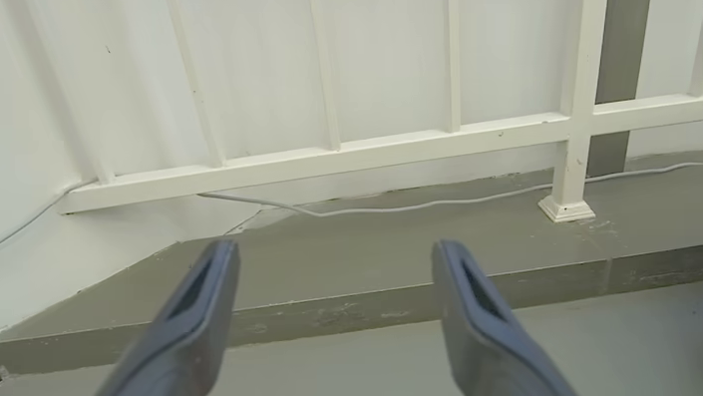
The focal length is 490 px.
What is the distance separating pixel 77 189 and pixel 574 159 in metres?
0.831

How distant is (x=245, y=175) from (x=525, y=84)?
622 mm

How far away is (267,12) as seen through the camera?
92.5cm

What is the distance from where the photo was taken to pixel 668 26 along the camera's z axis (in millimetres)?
984

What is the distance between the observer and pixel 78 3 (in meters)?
0.726

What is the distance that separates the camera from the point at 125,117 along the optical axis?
2.710 ft

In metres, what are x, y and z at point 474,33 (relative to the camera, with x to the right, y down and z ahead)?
(0.237, -0.321, 0.985)

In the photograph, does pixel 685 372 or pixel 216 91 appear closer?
pixel 685 372

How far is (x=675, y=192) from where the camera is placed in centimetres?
92.6

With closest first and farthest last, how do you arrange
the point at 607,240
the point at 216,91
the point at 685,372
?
the point at 685,372 < the point at 607,240 < the point at 216,91

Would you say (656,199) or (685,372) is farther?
(656,199)

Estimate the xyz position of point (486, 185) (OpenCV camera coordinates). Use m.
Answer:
(0.277, -0.026, 1.034)

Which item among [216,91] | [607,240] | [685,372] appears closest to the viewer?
[685,372]

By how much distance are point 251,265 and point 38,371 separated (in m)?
0.403

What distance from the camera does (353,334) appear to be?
0.776 m

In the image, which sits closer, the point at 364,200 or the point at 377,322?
the point at 377,322

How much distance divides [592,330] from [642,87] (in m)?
0.567

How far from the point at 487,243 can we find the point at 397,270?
0.543 ft

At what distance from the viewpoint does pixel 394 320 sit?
0.779m

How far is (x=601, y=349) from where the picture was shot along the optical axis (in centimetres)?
70.3

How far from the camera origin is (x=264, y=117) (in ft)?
3.328

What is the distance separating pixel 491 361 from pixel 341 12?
3.083 feet

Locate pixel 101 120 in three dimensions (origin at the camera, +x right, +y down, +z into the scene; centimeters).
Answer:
(-42.1, -13.2, 79.1)
